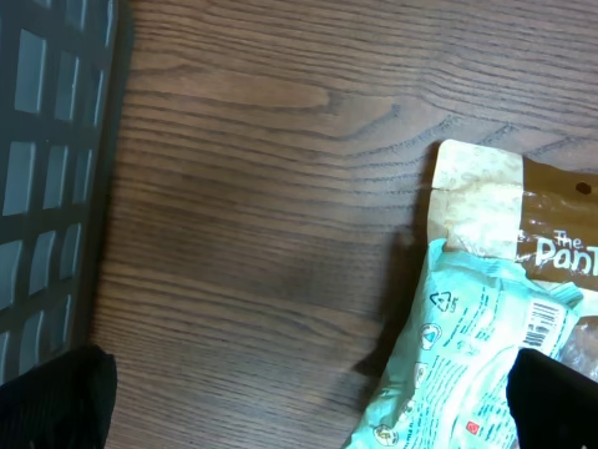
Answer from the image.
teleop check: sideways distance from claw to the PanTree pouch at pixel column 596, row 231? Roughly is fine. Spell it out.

one hundred forty-three millimetres to the right

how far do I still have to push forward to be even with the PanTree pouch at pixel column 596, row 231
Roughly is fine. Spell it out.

one hundred four millimetres

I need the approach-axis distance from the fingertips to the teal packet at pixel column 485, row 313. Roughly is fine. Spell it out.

seventy-four millimetres

